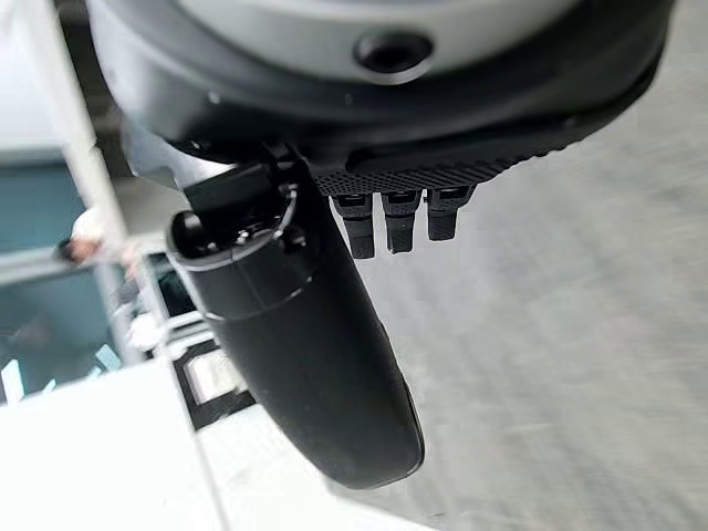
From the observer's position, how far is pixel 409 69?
0.047 m

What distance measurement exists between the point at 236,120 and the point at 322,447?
72mm

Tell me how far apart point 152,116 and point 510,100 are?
0.056 metres

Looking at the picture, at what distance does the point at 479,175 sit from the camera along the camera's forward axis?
77 mm

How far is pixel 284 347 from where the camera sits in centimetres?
6.8

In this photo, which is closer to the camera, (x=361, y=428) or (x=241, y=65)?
(x=241, y=65)

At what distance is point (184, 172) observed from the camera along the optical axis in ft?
0.202

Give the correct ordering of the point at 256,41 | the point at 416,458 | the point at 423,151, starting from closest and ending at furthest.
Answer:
the point at 256,41 → the point at 423,151 → the point at 416,458

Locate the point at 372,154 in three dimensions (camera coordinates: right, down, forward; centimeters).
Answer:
(0.4, -2.4, 6.5)

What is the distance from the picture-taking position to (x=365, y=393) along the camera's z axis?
7.7cm

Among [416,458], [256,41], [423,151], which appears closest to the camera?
[256,41]

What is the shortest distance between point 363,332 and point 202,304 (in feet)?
0.111

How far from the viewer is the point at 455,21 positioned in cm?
4.3

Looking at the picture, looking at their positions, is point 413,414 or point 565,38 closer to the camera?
point 565,38

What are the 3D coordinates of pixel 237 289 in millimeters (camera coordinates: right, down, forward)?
(-21, 2, 62)

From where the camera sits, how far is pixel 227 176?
0.060 metres

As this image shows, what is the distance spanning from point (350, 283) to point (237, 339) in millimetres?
26

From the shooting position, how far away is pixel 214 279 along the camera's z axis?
61 millimetres

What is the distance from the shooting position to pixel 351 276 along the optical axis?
0.074m

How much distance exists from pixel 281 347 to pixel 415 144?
0.154ft

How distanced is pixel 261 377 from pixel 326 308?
21 mm

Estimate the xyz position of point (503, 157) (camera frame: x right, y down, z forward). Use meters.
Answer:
(0.030, -0.024, 0.067)

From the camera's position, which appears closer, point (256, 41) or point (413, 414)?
point (256, 41)
